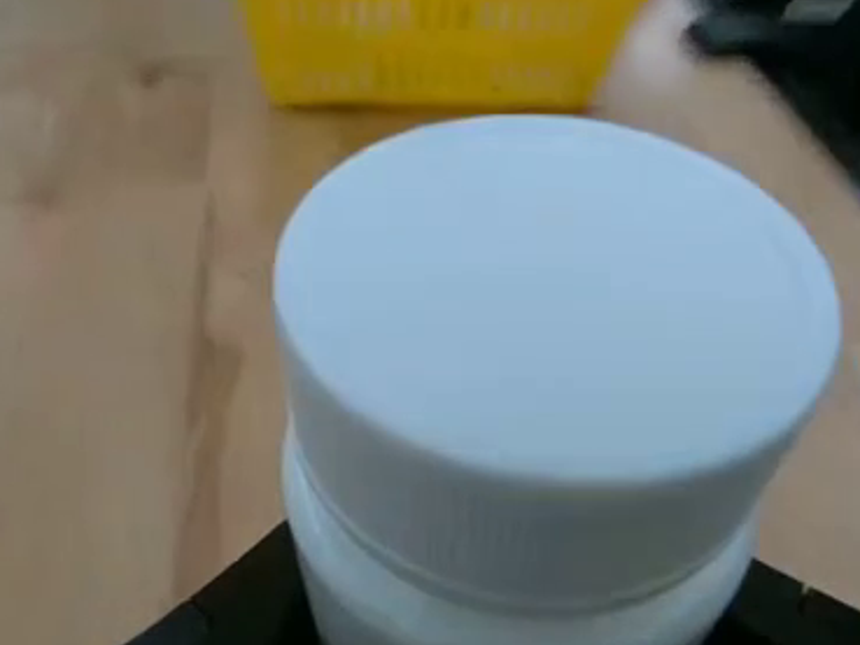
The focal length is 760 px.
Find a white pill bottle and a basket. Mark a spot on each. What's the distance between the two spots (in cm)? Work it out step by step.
White pill bottle: pixel (555, 299), depth ≈ 4.8 cm
Basket: pixel (483, 36), depth ≈ 27.4 cm
Difference in the image plane ≈ 12.6 cm
Depth difference = 27.4 - 4.8 = 22.6 cm
Straight-line distance = √(difference in the image plane² + depth difference²) = √(12.6² + 22.6²) = 25.9 cm
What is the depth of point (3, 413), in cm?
20.0
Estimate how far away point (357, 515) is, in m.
0.05
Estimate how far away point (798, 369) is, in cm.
4.6
